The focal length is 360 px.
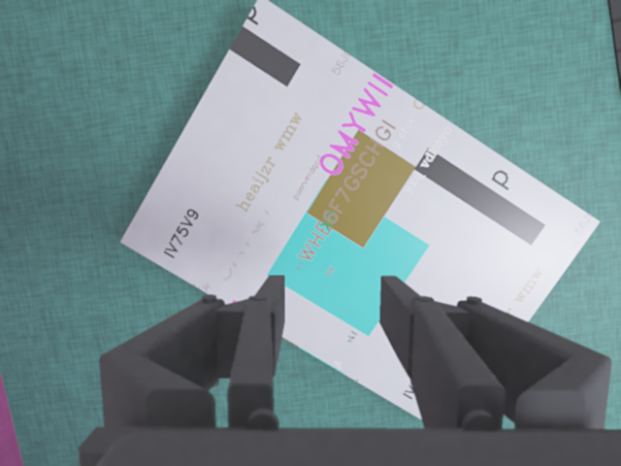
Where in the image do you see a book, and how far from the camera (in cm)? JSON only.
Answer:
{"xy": [344, 201], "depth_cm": 21.6}

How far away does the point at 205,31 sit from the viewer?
221mm

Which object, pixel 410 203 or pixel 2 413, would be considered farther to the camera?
pixel 2 413

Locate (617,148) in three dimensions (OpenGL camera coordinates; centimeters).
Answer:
(19.8, 5.5, -23.2)

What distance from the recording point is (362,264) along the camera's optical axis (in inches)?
8.67

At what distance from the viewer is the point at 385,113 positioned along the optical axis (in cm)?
21.0

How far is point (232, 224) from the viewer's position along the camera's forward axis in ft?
0.710

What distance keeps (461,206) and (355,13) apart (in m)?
0.134

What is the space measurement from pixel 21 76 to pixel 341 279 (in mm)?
234

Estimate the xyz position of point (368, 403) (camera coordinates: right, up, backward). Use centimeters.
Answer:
(4.0, -11.9, -25.1)

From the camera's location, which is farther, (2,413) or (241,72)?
(2,413)

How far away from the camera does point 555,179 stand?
0.234m

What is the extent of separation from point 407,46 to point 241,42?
0.101 meters

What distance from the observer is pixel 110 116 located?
0.226 m

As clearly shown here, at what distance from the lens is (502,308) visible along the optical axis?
0.225 meters

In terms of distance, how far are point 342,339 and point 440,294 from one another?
0.067 meters

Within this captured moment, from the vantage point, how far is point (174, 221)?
0.709 ft
